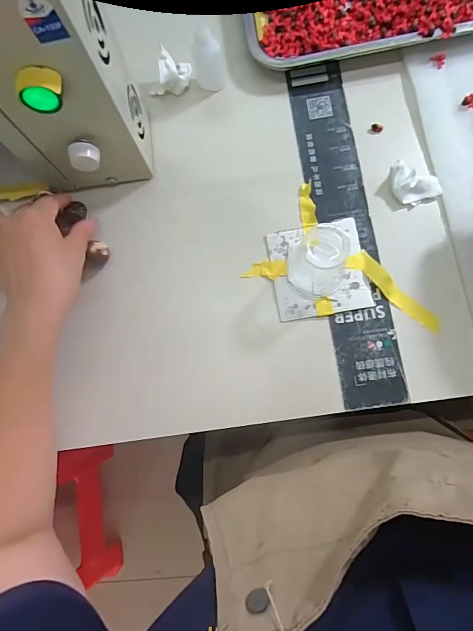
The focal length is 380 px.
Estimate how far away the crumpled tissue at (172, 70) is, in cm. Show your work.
Opposite edges: (161, 44), (161, 95)
Physical span ≈ 5.6 cm
Span in the image = 95 − 44 = 51 px
Depth = focal length × physical span / span in the image = 380 × 5.6 / 51 = 41.7 cm
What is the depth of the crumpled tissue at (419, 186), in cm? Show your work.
Opposite edges: (390, 185), (441, 185)
Physical span ≈ 5.0 cm
Span in the image = 441 − 390 = 51 px
Depth = focal length × physical span / span in the image = 380 × 5.0 / 51 = 37.3 cm
